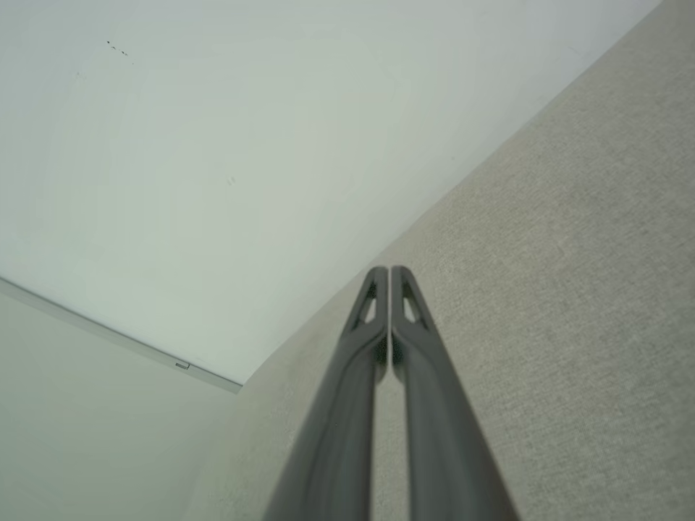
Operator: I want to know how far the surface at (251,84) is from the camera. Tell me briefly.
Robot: Its depth is about 60.1 centimeters.
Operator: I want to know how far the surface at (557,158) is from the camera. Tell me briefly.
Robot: Its depth is about 29.3 centimeters.
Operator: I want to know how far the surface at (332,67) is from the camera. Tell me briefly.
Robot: Its depth is about 56.3 centimeters.
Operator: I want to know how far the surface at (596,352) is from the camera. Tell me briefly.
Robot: Its depth is about 17.7 centimeters.
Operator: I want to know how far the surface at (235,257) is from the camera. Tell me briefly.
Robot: Its depth is about 82.6 centimeters.
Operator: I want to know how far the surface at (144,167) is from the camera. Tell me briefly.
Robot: Its depth is about 72.9 centimeters.
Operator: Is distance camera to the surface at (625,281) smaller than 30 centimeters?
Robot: Yes
